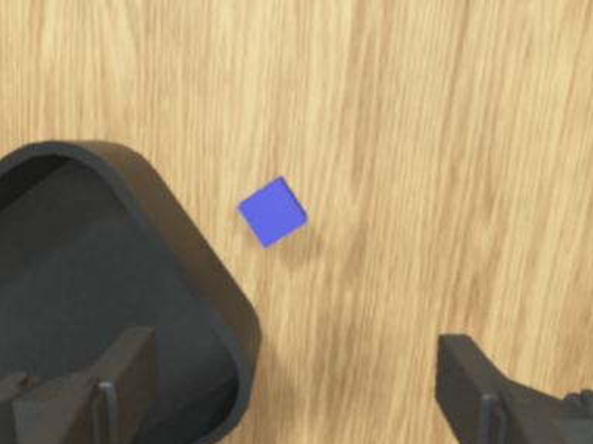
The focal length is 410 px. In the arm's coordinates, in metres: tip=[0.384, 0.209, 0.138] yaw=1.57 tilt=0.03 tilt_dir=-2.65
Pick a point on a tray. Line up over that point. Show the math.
Tray: at (63, 300)
Going straight down, the gripper lands at: (296, 287)
Error right in the picture ~ -0.107 m
Error up in the picture ~ -0.007 m
Picture right, in the arm's axes = (cos(yaw), sin(yaw)) = (cos(1.57), sin(1.57)) = (0.001, 1.000)
Picture up, in the arm's axes = (-sin(yaw), cos(yaw)) = (-1.000, 0.001)
Move = error right * picture right + error up * picture up = -0.107 * (0.001, 1.000) + (-0.007) * (-1.000, 0.001) = (0.007, -0.107) m
Target = tip + move = (0.384, 0.209) + (0.007, -0.107) = (0.391, 0.102) m
Distance to move = sqrt(0.007**2 + (-0.107)**2) = 0.107 m
Lined up before the move (within 0.02 m)? 0.107 >= 0.02, so no
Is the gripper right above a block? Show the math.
Block: at (273, 211)
Going straight down, the gripper lands at: (296, 287)
Error right in the picture ~ -0.009 m
Error up in the picture ~ 0.038 m
Picture right, in the arm's axes = (cos(yaw), sin(yaw)) = (cos(1.57), sin(1.57)) = (0.001, 1.000)
Picture up, in the arm's axes = (-sin(yaw), cos(yaw)) = (-1.000, 0.001)
Move = error right * picture right + error up * picture up = -0.009 * (0.001, 1.000) + 0.038 * (-1.000, 0.001) = (-0.038, -0.009) m
Target = tip + move = (0.384, 0.209) + (-0.038, -0.009) = (0.346, 0.200) m
Distance to move = sqrt((-0.038)**2 + (-0.009)**2) = 0.039 m
Lined up (within 0.02 m)? 0.039 >= 0.02, so no
